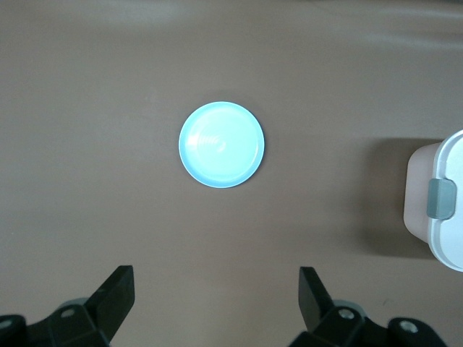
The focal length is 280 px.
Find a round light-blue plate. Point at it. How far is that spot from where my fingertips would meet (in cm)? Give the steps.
Where the fingertips would meet: at (216, 282), depth ≈ 16.4 cm
Round light-blue plate: at (221, 144), depth ≈ 61.8 cm
Ahead = object depth - fingertip depth = 61.8 - 16.4 = 45.4 cm
Right of the fingertips ≈ -1.6 cm
Down from the fingertips ≈ -13.4 cm
Total distance = sqrt(ahead^2 + right^2 + down^2) = sqrt(45.4^2 + (-1.6)^2 + (-13.4)^2) = 47.4 cm
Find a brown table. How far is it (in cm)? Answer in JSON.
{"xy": [87, 181], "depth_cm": 64.6}
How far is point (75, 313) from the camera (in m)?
0.10
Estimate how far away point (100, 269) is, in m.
0.66
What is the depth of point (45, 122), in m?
0.65
